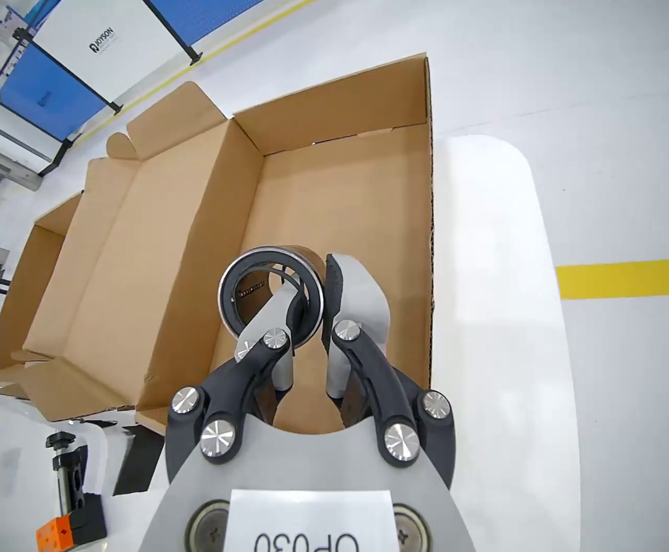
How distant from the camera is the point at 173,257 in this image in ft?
0.81

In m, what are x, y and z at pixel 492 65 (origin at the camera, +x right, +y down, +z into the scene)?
(0.689, -0.808, 0.911)

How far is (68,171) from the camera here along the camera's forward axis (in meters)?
2.80

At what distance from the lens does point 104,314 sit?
0.28 metres

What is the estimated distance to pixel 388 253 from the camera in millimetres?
224

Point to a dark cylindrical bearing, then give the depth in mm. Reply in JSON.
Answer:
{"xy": [315, 290], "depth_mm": 117}

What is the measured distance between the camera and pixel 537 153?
0.71 meters

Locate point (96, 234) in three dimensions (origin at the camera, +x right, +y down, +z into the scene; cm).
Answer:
(-31.6, -5.0, 35.5)

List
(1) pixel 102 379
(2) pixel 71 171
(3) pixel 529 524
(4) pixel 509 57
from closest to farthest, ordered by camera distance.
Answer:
(3) pixel 529 524 → (1) pixel 102 379 → (4) pixel 509 57 → (2) pixel 71 171

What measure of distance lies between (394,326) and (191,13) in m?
3.07

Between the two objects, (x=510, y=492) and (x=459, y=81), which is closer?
(x=510, y=492)

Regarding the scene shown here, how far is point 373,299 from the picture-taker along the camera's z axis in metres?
0.10

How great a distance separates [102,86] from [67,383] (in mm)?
3698

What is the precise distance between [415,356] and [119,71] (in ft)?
12.08

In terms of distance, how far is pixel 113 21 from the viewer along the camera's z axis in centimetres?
199.3

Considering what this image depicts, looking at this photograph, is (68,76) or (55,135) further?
(55,135)

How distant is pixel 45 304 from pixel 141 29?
10.017 ft

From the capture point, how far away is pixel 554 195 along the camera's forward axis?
2.154 ft
